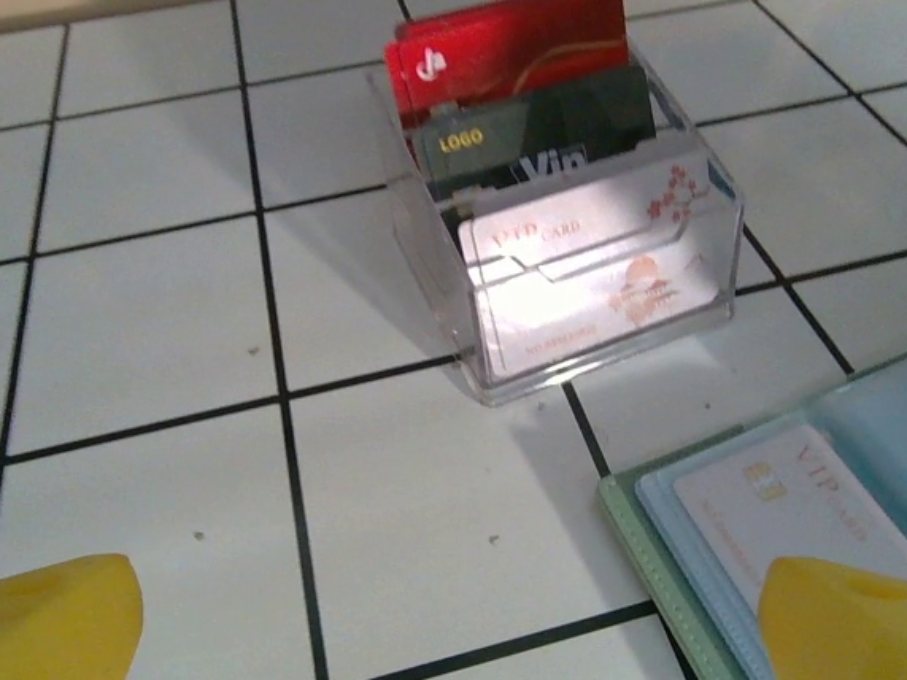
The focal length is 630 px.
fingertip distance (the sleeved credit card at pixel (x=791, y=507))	140 mm
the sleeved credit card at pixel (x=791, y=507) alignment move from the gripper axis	104 mm to the right, 50 mm down
